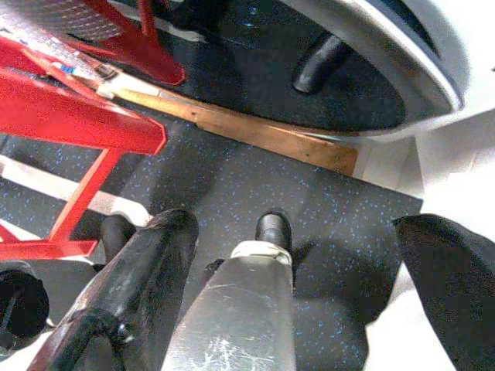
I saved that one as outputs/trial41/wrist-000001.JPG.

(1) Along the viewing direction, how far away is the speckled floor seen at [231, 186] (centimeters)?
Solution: 64.1 centimetres
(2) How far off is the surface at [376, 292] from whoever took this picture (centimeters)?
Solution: 59.9 centimetres
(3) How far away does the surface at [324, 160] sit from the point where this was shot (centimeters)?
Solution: 65.5 centimetres
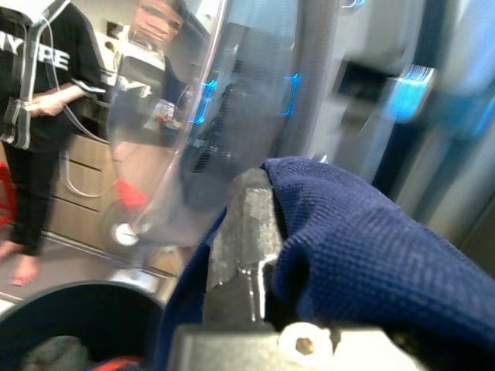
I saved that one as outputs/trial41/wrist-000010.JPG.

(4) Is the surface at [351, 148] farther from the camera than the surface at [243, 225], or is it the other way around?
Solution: The surface at [351, 148]
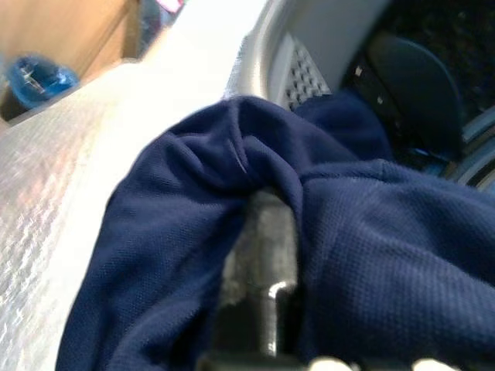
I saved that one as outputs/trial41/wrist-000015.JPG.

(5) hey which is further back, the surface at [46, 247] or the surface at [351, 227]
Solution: The surface at [46, 247]
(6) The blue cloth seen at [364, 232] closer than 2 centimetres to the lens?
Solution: No
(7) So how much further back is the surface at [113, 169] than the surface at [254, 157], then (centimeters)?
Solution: 9.3 centimetres
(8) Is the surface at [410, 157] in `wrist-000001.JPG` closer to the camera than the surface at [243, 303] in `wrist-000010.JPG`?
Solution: No
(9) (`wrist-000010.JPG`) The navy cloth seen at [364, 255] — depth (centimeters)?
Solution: 6.3 centimetres
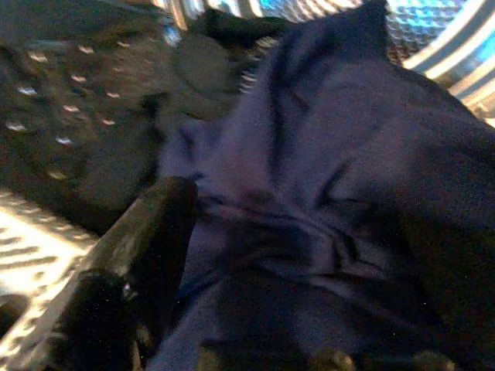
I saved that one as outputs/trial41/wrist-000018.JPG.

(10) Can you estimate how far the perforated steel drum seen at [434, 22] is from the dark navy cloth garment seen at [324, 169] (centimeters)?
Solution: 45.6 centimetres
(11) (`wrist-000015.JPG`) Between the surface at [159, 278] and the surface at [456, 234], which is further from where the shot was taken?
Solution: The surface at [159, 278]
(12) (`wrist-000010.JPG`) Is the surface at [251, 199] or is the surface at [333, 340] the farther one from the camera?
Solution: The surface at [251, 199]
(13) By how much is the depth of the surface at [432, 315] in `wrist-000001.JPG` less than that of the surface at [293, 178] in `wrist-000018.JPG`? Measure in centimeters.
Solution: 3.0 centimetres
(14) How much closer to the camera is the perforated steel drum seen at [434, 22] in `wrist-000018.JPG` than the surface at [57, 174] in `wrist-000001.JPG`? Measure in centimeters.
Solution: 27.9 centimetres
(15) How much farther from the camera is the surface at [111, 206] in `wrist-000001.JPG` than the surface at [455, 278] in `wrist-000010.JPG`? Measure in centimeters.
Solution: 61.9 centimetres
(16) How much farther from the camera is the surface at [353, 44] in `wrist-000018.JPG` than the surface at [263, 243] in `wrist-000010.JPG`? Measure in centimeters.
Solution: 7.5 centimetres
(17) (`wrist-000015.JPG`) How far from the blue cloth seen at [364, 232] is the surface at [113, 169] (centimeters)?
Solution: 16.1 centimetres
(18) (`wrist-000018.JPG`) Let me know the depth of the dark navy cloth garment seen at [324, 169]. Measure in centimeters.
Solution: 10.4 centimetres
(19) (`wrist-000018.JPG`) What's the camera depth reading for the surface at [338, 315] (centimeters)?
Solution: 9.2 centimetres
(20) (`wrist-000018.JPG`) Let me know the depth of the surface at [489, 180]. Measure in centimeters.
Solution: 7.4 centimetres
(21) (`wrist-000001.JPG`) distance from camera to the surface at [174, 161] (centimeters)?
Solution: 65.7 centimetres
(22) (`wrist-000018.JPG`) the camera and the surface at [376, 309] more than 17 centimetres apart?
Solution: No
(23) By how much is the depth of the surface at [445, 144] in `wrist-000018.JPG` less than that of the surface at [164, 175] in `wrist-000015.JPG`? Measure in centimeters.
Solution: 2.2 centimetres
